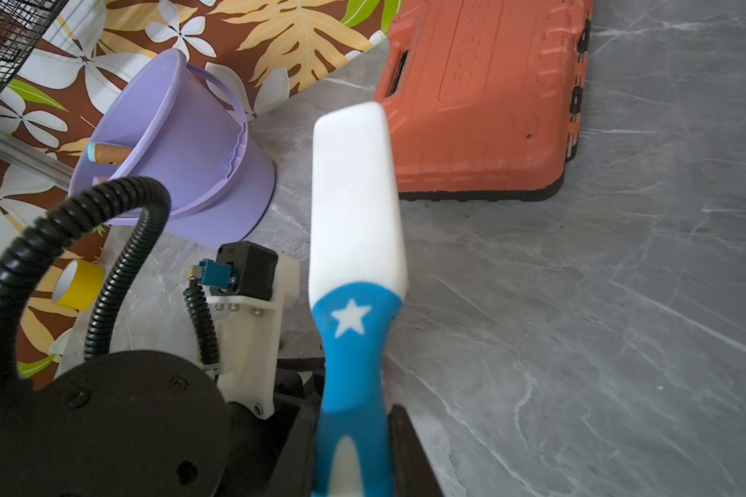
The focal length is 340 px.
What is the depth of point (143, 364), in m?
0.119
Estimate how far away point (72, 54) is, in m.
0.553
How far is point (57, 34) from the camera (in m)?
0.526
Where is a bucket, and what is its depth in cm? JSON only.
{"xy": [195, 151], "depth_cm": 37.8}
